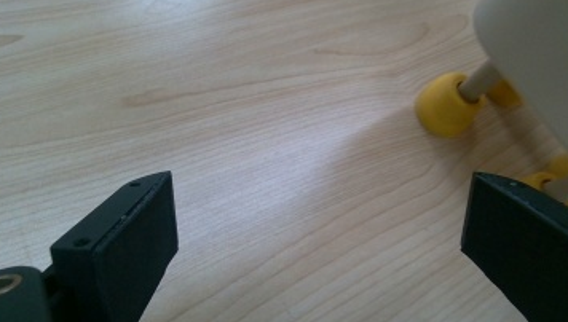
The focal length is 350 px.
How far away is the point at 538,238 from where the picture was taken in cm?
7.1

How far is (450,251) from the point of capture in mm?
185

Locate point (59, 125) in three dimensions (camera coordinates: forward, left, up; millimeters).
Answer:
(165, 106, 17)

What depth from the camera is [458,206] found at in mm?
198

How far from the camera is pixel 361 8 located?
24.5cm

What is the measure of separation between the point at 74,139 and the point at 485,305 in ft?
0.730

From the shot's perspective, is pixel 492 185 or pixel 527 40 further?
pixel 527 40

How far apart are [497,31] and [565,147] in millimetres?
54

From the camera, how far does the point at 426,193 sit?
19.6cm

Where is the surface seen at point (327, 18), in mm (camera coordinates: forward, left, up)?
(234, -30, 96)

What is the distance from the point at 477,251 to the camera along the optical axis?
0.292ft

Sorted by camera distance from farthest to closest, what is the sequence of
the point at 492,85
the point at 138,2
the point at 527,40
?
the point at 138,2 > the point at 492,85 > the point at 527,40

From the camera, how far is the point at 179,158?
0.172 m

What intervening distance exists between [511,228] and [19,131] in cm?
19.4

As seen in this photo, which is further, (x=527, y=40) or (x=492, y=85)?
(x=492, y=85)

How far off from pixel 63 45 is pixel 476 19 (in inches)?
7.95

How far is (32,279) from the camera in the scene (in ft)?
0.205

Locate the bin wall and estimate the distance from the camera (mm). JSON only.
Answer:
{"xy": [565, 43], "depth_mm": 122}
